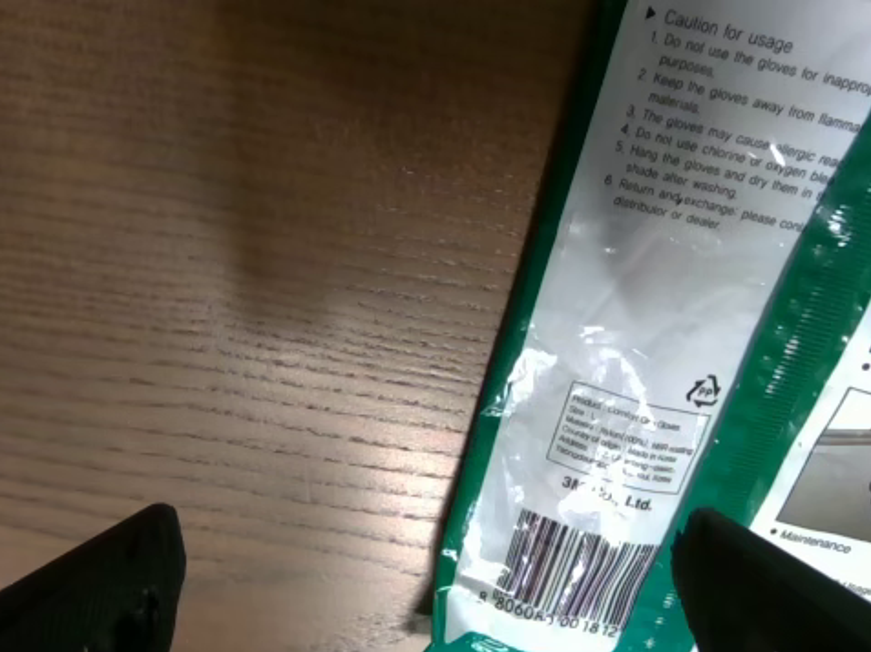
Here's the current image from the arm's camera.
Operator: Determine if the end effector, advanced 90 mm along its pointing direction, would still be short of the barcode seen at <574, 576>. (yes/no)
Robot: No
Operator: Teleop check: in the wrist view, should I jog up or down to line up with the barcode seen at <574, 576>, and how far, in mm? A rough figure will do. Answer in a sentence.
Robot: In the gripper's frame, the barcode seen at <574, 576>'s up/down displacement from the approach line is 56 mm down.
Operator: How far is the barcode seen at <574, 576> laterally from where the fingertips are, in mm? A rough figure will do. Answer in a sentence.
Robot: To line the gripper up with the barcode seen at <574, 576>, it needs to move 40 mm right.
